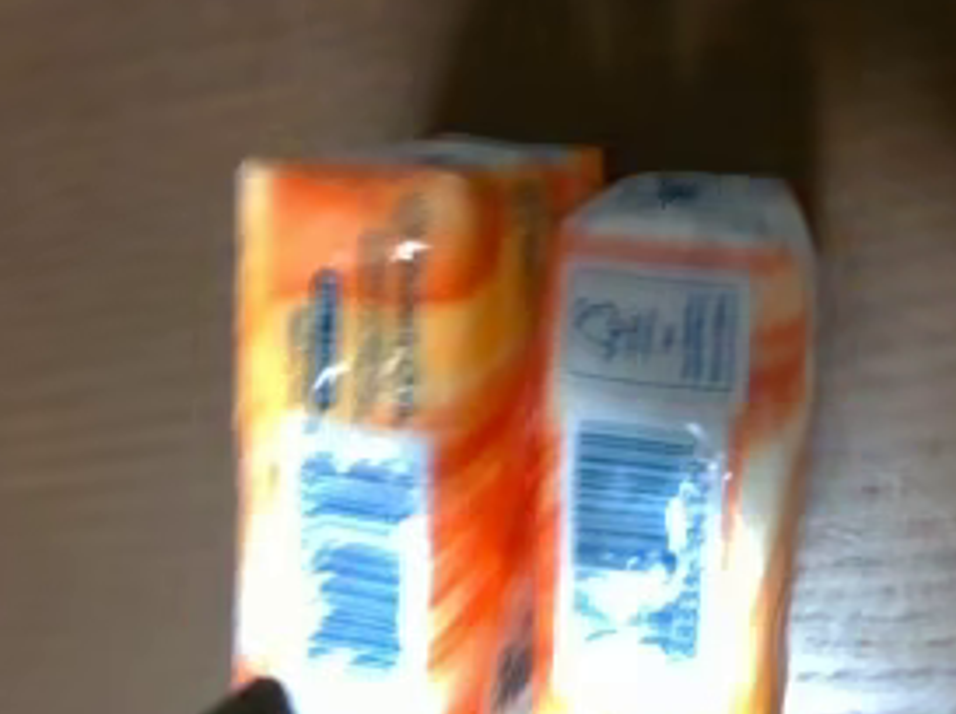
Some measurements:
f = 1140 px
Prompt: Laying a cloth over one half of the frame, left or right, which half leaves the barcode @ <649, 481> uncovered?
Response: Left

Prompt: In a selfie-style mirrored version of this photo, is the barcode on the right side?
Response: No

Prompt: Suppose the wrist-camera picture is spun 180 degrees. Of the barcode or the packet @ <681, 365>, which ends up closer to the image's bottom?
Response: The packet

